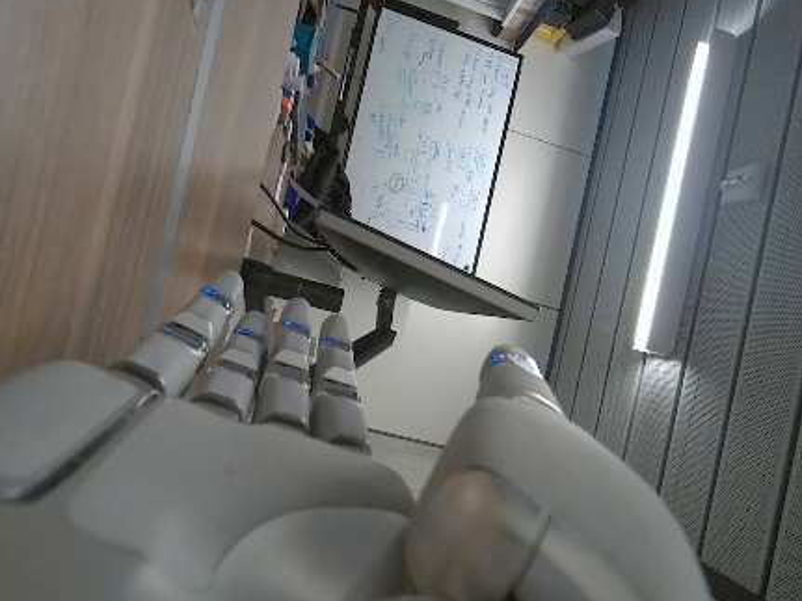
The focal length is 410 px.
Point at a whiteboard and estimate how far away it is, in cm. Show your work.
Pixel: (440, 79)
Edges: (355, 123), (499, 156)
Span in the image = √((499 − 355)² + (156 − 123)²) = 148 px
True span ≈ 74.9 cm
Depth = focal length × true span / span in the image = 410 × 74.9 / 148 = 207.5 cm
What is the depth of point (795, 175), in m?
1.38
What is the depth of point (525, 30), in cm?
216.2
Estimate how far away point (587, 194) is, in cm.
241.4
